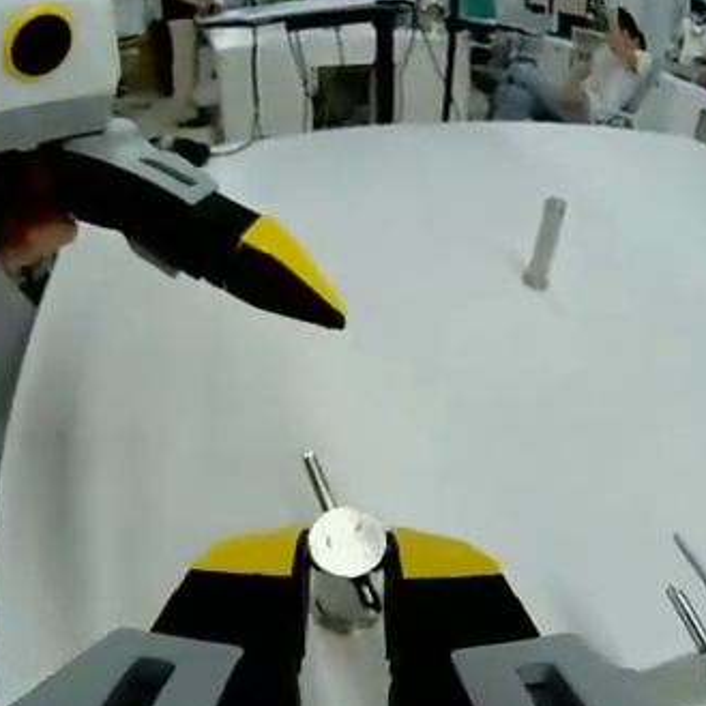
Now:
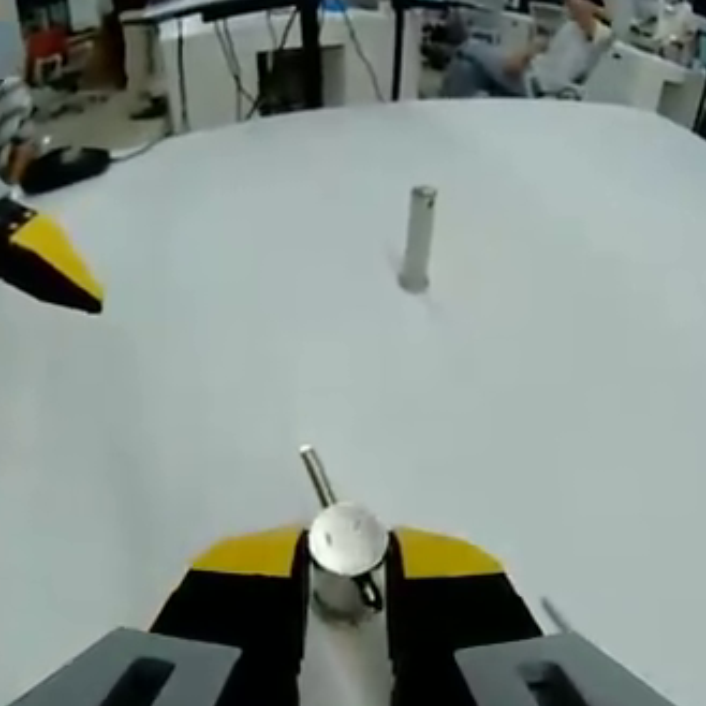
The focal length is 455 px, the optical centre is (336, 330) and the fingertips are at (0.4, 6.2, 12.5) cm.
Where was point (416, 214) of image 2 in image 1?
[547, 222]
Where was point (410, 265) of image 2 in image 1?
[535, 266]
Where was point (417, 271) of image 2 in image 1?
[539, 272]
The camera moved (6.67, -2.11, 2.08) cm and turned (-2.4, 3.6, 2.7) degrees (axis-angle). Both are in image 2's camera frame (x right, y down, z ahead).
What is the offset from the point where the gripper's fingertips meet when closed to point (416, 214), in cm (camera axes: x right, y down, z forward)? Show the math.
Match in image 1: (547, 222)
Lens distortion: too large to triangulate
Estimated depth ≈ 23.5 cm
Right of the camera ≈ 4.3 cm
Down from the camera ≈ -6.2 cm
From the fingertips = (right, down, depth) - fingertips = (4.3, -6.2, 23.5) - (0.4, 6.2, 12.5) = (3.9, -12.4, 11.0) cm
Between the fingers? no
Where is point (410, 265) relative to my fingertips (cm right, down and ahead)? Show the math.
Match in image 1: (535, 266)
Lens distortion: too large to triangulate
Estimated depth ≈ 25.7 cm
Right of the camera = (x - centre x) * depth / focal length = (410 - 336) * 25.7 / 455 = 4.2 cm
Down from the camera = (y - centre y) * depth / focal length = (265 - 330) * 25.7 / 455 = -3.7 cm
From the fingertips = (right, down, depth) - fingertips = (4.2, -3.7, 25.7) - (0.4, 6.2, 12.5) = (3.8, -9.9, 13.2) cm
Between the fingers? no
